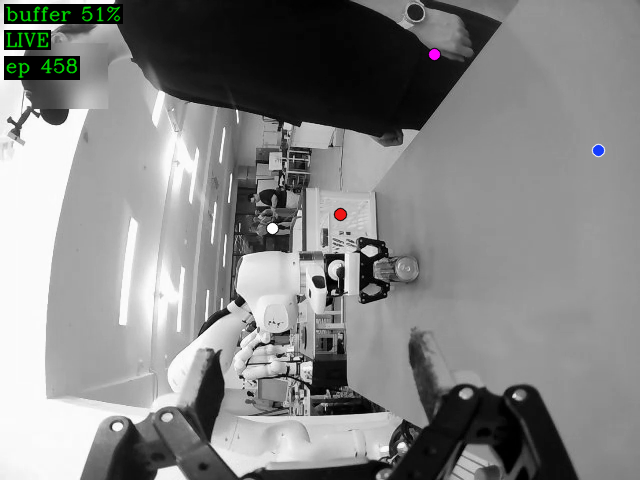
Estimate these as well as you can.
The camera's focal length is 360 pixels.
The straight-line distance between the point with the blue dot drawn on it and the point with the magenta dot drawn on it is 41 cm.
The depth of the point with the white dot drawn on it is 474 cm.
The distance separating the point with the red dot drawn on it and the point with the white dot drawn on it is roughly 393 cm.
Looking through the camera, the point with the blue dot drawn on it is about 25 cm away.
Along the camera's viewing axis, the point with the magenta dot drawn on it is 56 cm out.
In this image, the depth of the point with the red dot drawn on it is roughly 87 cm.
